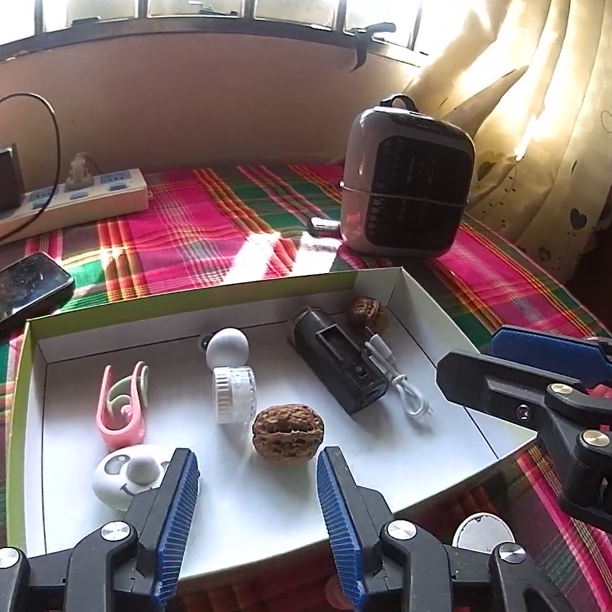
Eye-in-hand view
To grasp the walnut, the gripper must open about 3.2 cm.
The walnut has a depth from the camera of 16.1 cm.
